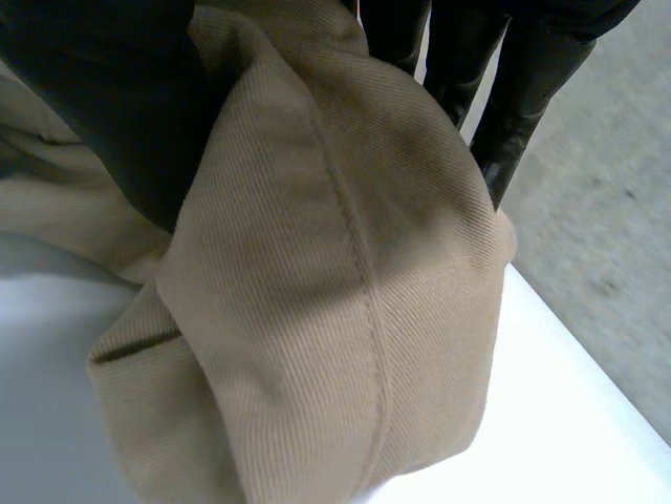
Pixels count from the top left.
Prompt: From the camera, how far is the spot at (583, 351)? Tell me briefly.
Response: Roughly 21.0 inches.

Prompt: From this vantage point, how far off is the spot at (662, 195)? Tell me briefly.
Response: Approximately 19.8 inches.

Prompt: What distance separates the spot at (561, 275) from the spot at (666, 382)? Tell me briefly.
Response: roughly 6.7 inches

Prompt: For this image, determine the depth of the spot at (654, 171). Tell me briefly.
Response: Around 19.9 inches.

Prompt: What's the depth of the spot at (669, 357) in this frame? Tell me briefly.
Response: Looks like 19.7 inches.

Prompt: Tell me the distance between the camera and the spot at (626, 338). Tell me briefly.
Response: Somewhere near 20.6 inches.

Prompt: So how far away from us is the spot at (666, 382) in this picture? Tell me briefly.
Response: It's roughly 19.7 inches from the lens.

